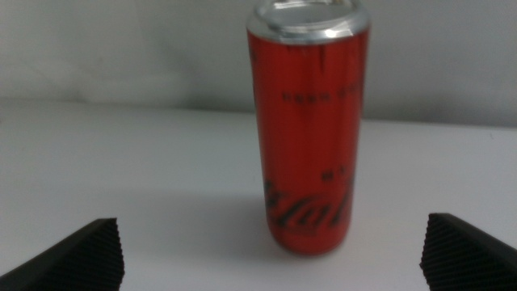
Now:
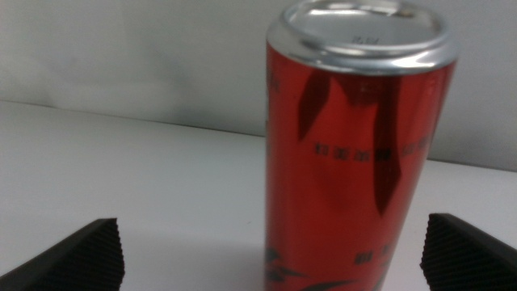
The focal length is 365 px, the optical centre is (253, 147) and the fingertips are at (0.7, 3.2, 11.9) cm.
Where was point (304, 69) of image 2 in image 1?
[272, 45]
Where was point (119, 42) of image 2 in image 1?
[137, 42]
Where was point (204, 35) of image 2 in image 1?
[206, 31]
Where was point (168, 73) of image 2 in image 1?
[179, 65]
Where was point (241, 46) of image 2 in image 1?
[237, 37]
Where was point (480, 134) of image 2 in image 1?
[444, 98]
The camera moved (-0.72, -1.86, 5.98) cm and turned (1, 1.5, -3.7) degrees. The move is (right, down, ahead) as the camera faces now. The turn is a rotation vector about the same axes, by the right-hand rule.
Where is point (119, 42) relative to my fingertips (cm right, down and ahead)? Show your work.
In image 1: (137, 42)
Lens distortion: small
Corrected for the turn = (137, 42) rotated by (-1, -1.5, 3.7) degrees = (134, 40)
Parallax in x = 134 − 119 = 15 px
Pixels from centre = 134 − 253 = -119 px
Depth = (focal length × move right − pixels from centre × move ahead) ÷ parallax = (365 × (-0.72) − (-119) × 5.98) ÷ 15 = (-262.8 − (-711.62)) ÷ 15 = 448.82 ÷ 15 = 29.9 cm
Right of the camera = (x − centre x) × depth ÷ focal length = (119 − 253) × 29.9 ÷ 365 = -11.0 cm
Down from the camera = (y − centre y) × depth ÷ focal length = (42 − 147) × 29.9 ÷ 365 = -8.6 cm
From the fingertips = (right, down, depth) − fingertips = (-11.0, -8.6, 29.9) − (0.7, 3.2, 11.9) = (-11.7, -11.8, 18.0) cm
If I closed now, would that point be between the fingertips? no
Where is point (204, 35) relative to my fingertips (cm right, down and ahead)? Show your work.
In image 1: (206, 31)
Lens distortion: small
Corrected for the turn = (206, 31) rotated by (-1, -1.5, 3.7) degrees = (204, 35)
Parallax in x = 204 − 204 = 0 px, too small to triangulate
Estimated depth ≈ 28.7 cm
Right of the camera = (x − centre x) × depth ÷ focal length = (204 − 253) × 28.7 ÷ 365 = -3.9 cm
Down from the camera = (y − centre y) × depth ÷ focal length = (35 − 147) × 28.7 ÷ 365 = -8.8 cm
From the fingertips = (right, down, depth) − fingertips = (-3.9, -8.8, 28.7) − (0.7, 3.2, 11.9) = (-4.6, -12.0, 16.8) cm
If I closed now, would that point be between the fingertips? no
